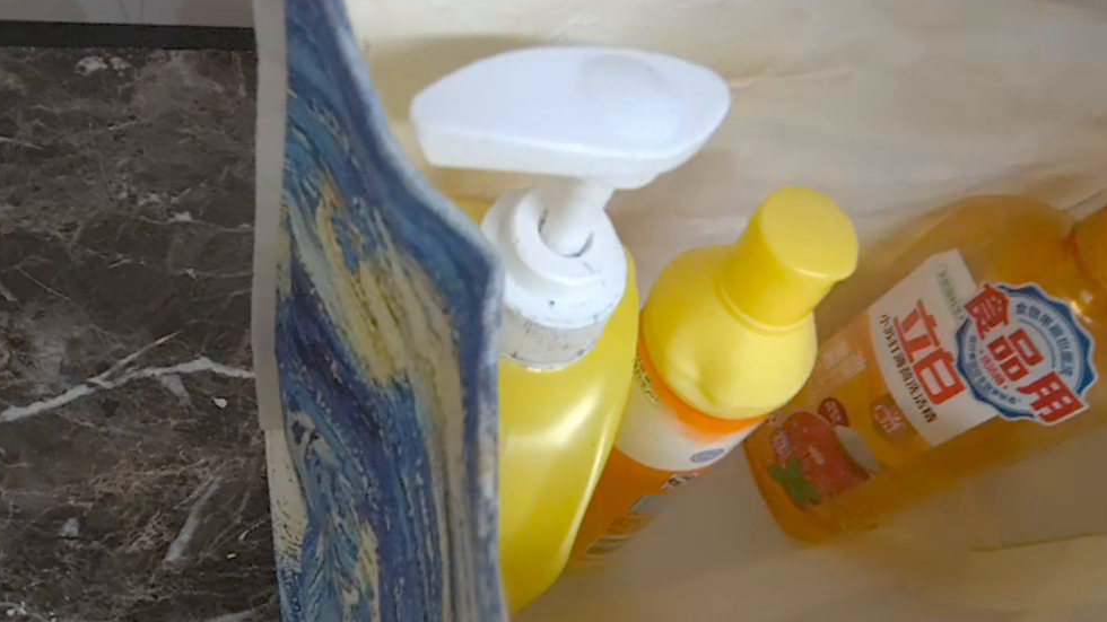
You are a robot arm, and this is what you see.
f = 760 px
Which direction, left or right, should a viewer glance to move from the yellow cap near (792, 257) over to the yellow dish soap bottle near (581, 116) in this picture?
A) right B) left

B

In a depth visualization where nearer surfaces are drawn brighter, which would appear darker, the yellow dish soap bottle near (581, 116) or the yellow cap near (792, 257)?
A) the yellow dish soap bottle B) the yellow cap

B

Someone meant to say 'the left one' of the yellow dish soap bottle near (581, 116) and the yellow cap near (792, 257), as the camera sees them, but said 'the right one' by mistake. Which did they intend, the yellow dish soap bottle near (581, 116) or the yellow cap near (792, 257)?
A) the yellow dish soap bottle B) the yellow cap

A

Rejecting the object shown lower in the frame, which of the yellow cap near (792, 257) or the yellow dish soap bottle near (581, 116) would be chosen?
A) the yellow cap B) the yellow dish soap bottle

B

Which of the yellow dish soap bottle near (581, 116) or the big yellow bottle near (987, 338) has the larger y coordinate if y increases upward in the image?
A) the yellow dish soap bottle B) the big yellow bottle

A

